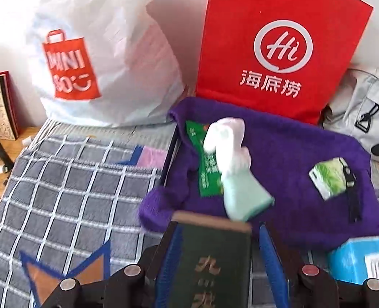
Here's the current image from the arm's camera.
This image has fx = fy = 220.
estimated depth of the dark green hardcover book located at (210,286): 15.9 cm.
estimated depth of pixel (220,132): 29.2 cm.
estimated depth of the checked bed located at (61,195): 26.6 cm.
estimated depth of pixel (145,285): 7.1 cm.
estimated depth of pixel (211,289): 15.8 cm.
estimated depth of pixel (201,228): 19.5 cm.
